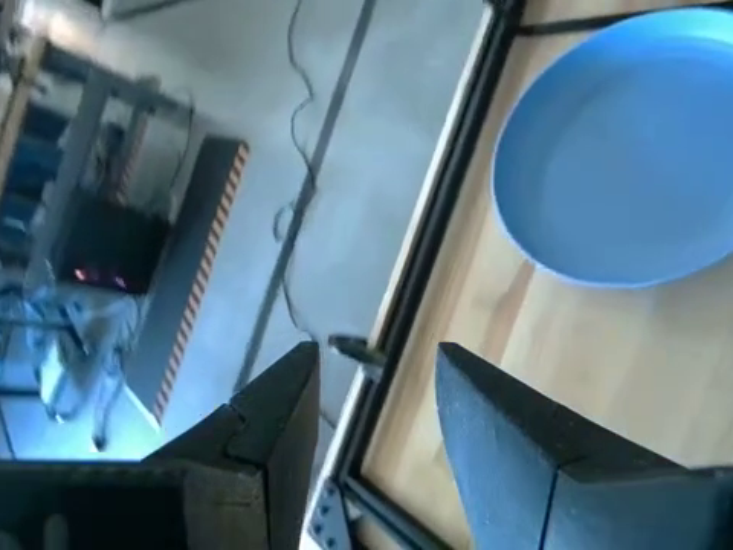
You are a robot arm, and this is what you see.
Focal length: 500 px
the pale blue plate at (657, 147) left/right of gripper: Right.
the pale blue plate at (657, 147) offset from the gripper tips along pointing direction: 10.5 in.
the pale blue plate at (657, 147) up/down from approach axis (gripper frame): 1.0 in up.
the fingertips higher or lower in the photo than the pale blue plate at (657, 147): Lower.
